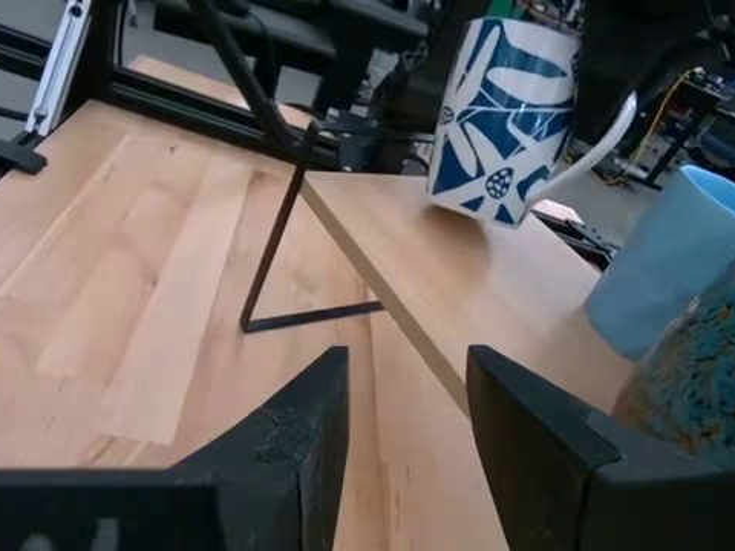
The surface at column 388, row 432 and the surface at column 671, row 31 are 29.8 cm apart.
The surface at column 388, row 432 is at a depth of 37.0 cm.
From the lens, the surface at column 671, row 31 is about 23.7 cm away.
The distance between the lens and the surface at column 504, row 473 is 8.5 cm.
